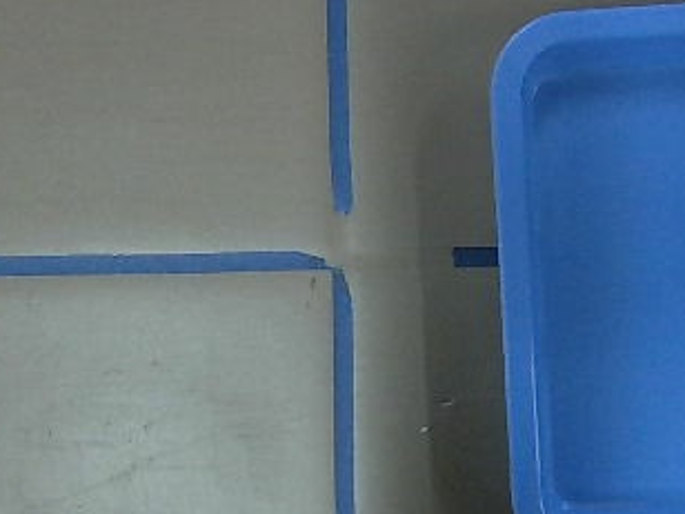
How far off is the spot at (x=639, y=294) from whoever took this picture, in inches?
The spot at (x=639, y=294) sits about 20.6 in away.
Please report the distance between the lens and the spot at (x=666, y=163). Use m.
I'd say 0.521 m.
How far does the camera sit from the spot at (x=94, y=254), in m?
About 0.530 m.
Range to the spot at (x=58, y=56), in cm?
Around 52.8 cm.
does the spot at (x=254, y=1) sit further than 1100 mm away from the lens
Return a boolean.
false
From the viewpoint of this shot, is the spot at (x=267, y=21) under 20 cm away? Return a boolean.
false
